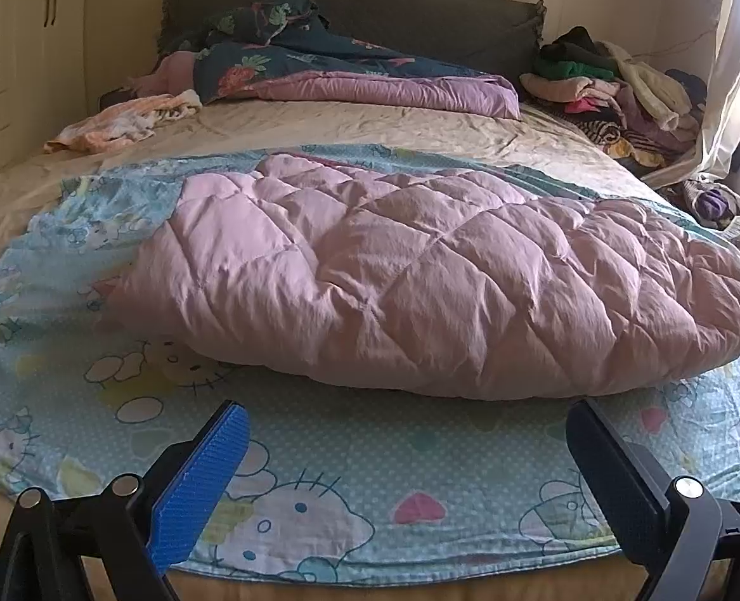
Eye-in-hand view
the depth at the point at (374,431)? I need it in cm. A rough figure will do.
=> The camera is 25 centimetres from the point at (374,431).
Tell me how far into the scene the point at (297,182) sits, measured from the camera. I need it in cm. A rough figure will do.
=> Approximately 36 centimetres.
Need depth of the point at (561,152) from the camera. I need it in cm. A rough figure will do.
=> 97 centimetres from the camera.
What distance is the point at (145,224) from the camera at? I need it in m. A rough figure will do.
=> Roughly 0.47 metres.
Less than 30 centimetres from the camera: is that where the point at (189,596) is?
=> yes
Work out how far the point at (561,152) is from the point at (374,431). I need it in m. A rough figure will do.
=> Looks like 1.04 metres.
